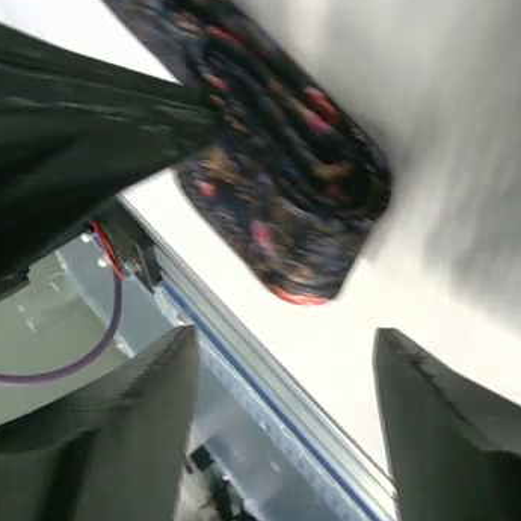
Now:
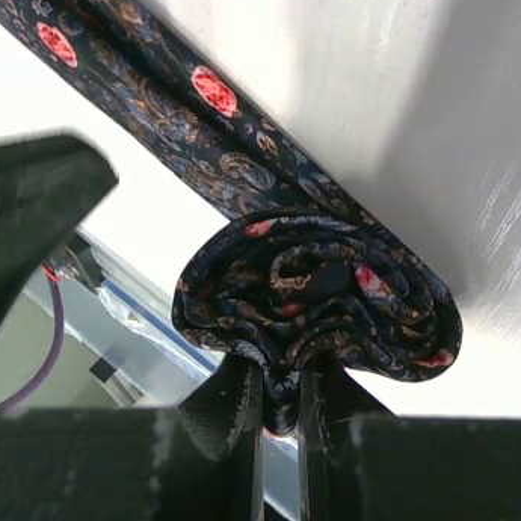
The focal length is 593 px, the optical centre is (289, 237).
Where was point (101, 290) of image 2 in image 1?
[158, 289]
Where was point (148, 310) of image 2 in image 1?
[195, 313]
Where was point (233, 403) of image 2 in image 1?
on the gripper
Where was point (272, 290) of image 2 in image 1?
moved
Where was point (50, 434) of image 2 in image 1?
on the gripper
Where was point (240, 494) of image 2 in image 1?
on the gripper
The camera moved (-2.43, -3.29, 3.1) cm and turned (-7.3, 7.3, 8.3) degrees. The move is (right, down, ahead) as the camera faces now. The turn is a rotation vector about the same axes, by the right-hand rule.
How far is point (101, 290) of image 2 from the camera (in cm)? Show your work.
Same point in image 1: (158, 289)
Lens distortion: small
Without the rotation = (158, 289) rotated by (7.3, -7.3, -8.3) degrees = (81, 239)
Parallax in y = 239 − 290 = -51 px
Pixels from centre = 239 − 237 = 2 px
Depth = (focal length × move down − pixels from centre × move ahead) ÷ parallax = (593 × (-3.29) − 2 × 3.1) ÷ (-51) = (-1950.97 − 6.2) ÷ (-51) = -1957.17 ÷ (-51) = 38.4 cm
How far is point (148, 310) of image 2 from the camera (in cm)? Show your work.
Same point in image 1: (195, 313)
Lens distortion: small
Without the rotation = (195, 313) rotated by (7.3, -7.3, -8.3) degrees = (124, 257)
Parallax in y = 257 − 310 = -53 px
Pixels from centre = 257 − 237 = 20 px
Depth = (focal length × move down − pixels from centre × move ahead) ÷ parallax = (593 × (-3.29) − 20 × 3.1) ÷ (-53) = (-1950.97 − 62) ÷ (-53) = -2012.97 ÷ (-53) = 38.0 cm
